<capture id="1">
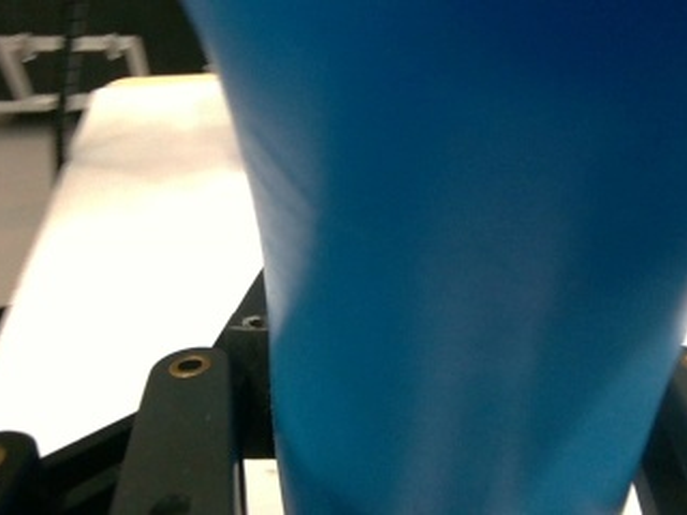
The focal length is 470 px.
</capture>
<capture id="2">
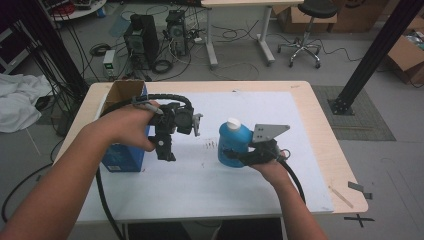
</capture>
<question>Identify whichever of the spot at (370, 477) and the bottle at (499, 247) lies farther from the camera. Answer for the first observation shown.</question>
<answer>the spot at (370, 477)</answer>
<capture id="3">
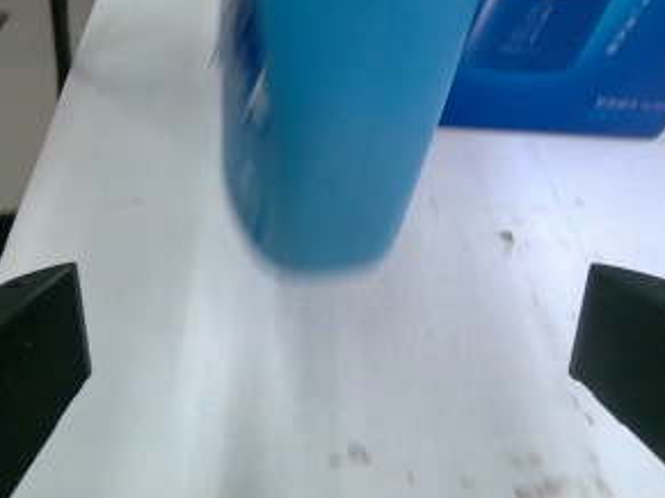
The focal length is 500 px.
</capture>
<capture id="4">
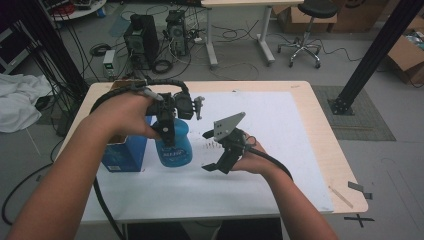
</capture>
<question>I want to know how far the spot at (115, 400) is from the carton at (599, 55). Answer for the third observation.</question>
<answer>30.4 cm</answer>
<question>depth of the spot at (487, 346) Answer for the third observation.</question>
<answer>23.5 cm</answer>
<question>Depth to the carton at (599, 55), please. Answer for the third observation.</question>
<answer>28.9 cm</answer>
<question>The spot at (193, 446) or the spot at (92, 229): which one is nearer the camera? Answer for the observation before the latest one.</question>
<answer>the spot at (193, 446)</answer>
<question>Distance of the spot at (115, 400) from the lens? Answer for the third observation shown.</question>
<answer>19.2 cm</answer>
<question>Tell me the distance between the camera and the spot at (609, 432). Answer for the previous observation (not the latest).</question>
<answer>21.9 cm</answer>
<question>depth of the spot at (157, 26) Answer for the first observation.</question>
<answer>173.5 cm</answer>
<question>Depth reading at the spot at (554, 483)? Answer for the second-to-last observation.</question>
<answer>20.3 cm</answer>
